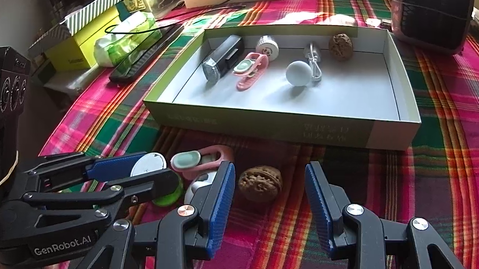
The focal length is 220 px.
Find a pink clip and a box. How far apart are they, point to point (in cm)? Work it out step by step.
Pink clip: at (252, 73), depth ≈ 24.6 cm
Box: at (363, 104), depth ≈ 19.8 cm
Offset across the image ≈ 11.3 cm
Depth offset = 24.6 - 19.8 = 4.8 cm
Total distance = sqrt(offset across the image^2 + depth offset^2) = sqrt(11.3^2 + 4.8^2) = 12.3 cm
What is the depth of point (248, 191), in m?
0.139
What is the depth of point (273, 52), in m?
0.255
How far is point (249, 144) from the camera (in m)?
0.188
